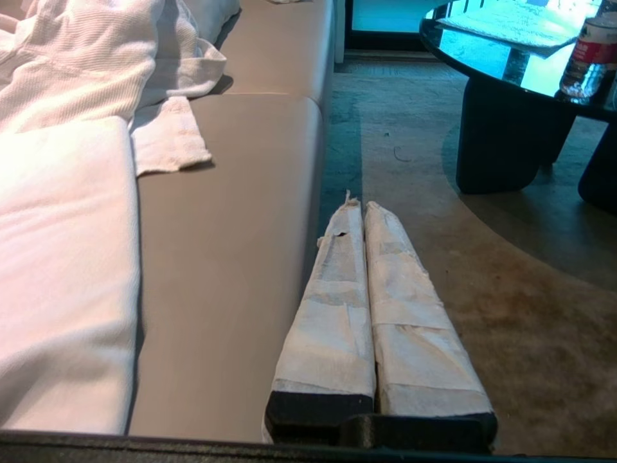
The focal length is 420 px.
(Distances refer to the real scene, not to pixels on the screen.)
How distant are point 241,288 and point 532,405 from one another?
64.3cm

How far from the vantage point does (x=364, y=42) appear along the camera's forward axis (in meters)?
2.175

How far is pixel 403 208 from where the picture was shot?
1169 millimetres

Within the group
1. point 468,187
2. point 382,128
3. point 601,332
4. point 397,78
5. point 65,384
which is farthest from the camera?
point 397,78

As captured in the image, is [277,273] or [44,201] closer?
[277,273]

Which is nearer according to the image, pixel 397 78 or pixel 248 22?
pixel 248 22

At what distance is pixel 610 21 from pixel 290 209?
0.606 meters

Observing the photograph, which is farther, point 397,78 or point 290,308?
point 397,78

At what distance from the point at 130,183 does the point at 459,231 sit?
86.2 centimetres

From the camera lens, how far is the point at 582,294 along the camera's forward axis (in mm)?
934

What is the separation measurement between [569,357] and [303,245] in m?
0.679

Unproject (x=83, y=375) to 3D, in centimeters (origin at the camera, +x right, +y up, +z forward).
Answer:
(-16.3, -10.5, 30.5)

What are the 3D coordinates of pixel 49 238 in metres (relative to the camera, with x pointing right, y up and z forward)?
(-0.259, -0.007, 0.423)

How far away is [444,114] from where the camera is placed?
161.1cm

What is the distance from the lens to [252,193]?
0.509m

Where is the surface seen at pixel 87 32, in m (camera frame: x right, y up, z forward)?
(-0.320, 0.288, 0.615)

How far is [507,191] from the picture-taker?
1223 mm

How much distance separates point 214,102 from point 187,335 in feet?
1.625

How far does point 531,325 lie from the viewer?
2.866 ft

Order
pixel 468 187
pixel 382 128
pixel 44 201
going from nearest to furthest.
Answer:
pixel 44 201 → pixel 468 187 → pixel 382 128

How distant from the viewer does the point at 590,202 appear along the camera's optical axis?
1179mm

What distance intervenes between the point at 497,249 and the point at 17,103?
40.16 inches

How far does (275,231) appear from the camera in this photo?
46.2cm
